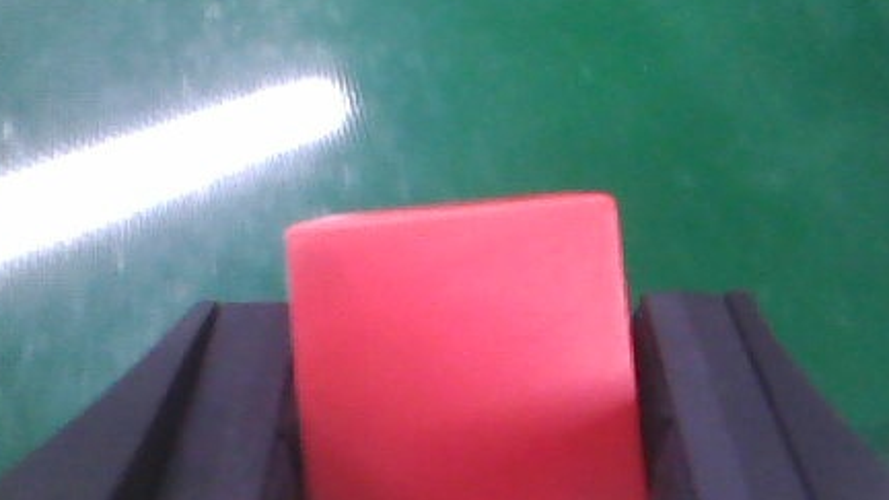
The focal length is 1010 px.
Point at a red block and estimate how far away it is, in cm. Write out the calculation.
Location: (466, 389)
Edges: (299, 397), (633, 364)
Apparent span = √((633 − 299)² + (397 − 364)²) = 336 px
True span ≈ 3.5 cm
Depth = focal length × true span / apparent span = 1010 × 3.5 / 336 = 10.5 cm
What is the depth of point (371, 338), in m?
0.106
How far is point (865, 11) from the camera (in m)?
0.556
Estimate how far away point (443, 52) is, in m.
0.514
